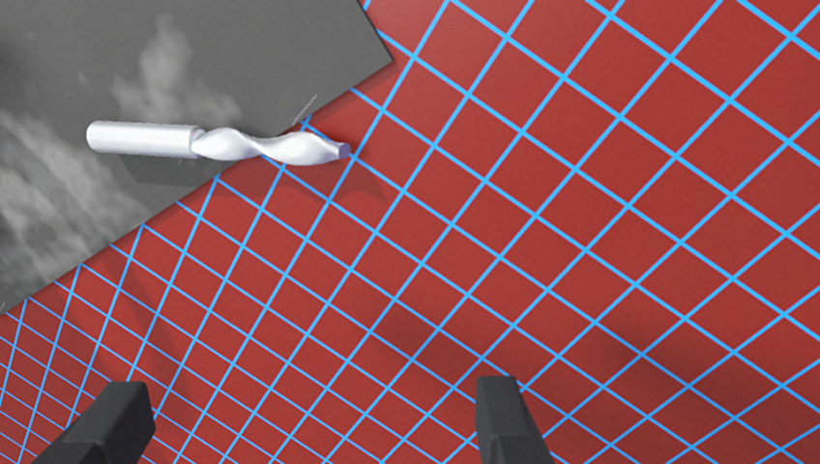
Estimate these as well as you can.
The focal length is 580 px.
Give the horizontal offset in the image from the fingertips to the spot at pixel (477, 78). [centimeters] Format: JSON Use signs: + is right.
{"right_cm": 3.7}

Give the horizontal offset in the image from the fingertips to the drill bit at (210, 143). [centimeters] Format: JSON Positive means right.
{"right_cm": -3.5}

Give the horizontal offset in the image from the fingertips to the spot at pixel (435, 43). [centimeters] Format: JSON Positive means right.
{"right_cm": 2.7}

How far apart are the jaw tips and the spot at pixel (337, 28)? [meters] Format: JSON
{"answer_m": 0.090}

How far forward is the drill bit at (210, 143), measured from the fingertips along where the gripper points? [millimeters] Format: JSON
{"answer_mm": 62}

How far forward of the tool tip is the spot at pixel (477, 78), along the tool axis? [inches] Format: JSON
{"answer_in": 1.9}

